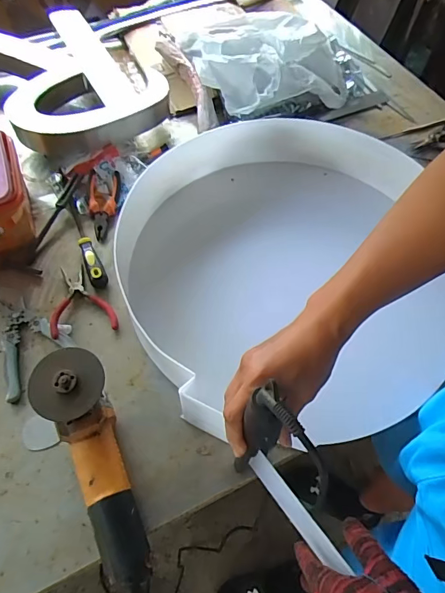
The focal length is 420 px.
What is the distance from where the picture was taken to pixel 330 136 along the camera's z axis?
807 mm

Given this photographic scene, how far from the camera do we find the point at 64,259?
0.747 metres

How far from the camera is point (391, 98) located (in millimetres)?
1017

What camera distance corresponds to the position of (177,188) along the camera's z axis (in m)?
0.848

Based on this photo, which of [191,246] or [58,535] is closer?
[58,535]

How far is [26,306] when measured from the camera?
0.683 meters

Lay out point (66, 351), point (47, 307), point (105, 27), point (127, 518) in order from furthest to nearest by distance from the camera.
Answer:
point (105, 27) > point (47, 307) > point (66, 351) > point (127, 518)

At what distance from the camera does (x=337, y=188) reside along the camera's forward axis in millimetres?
890

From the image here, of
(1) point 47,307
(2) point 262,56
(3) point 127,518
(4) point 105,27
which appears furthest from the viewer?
(4) point 105,27

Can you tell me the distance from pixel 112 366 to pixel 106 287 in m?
0.140

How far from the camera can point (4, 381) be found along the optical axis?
62.1 centimetres

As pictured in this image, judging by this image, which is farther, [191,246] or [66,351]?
[191,246]

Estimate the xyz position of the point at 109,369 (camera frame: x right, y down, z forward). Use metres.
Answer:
(-0.174, 0.112, 0.648)

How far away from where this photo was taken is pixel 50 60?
892mm

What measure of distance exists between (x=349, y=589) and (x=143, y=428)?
0.319 meters

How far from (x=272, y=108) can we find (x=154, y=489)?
78.7 centimetres

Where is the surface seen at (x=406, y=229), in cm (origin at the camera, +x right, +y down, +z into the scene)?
(16.5, -6.1, 37.9)

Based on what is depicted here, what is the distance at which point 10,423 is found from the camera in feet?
1.971

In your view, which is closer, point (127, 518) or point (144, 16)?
point (127, 518)

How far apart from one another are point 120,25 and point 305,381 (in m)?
1.090

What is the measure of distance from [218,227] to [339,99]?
0.390 meters

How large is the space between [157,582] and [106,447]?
33.06 inches

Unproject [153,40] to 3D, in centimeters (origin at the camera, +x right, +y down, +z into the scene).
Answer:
(-16.8, -62.2, 102.3)
